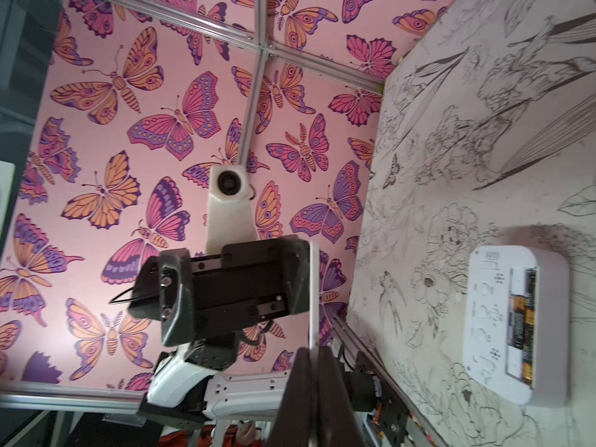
the white alarm at pixel column 515, row 328 depth from viewpoint: 23.0 cm.
nearest to cam (the point at column 172, row 310|the point at column 66, row 389): The point at column 172, row 310.
the point at column 232, row 310 distance from the white alarm at pixel column 515, row 328: 26.5 cm.
nearest pick (the point at column 78, row 259, the point at column 218, row 211): The point at column 218, row 211.
larger camera distance the point at column 232, row 310 or the point at column 130, row 365: The point at column 130, row 365.
